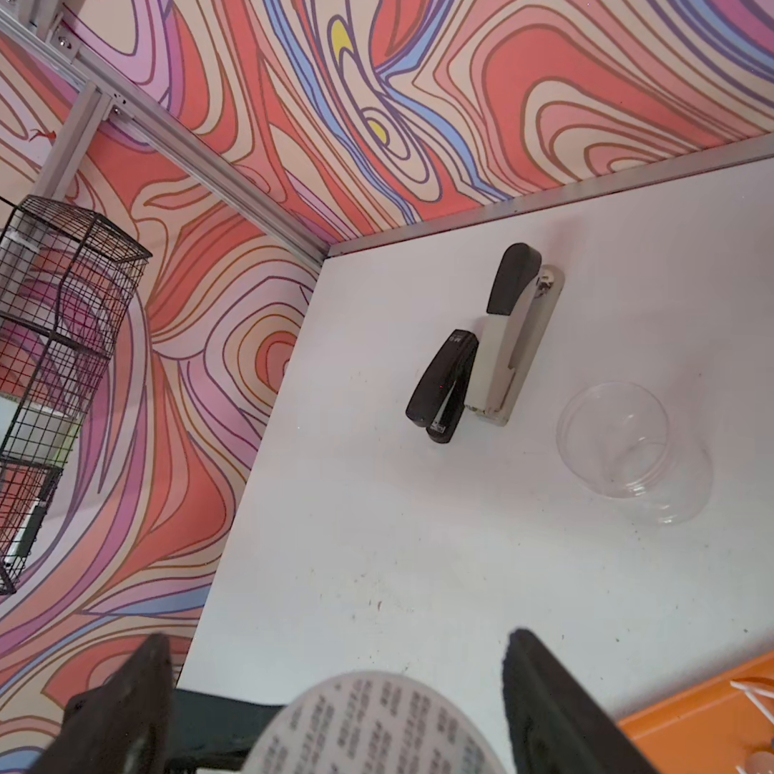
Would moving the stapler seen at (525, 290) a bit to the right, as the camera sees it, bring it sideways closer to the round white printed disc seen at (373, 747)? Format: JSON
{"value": "no"}
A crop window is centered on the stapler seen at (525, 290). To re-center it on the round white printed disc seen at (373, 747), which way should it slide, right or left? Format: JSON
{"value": "left"}
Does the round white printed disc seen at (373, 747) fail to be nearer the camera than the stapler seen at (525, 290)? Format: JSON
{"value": "no"}
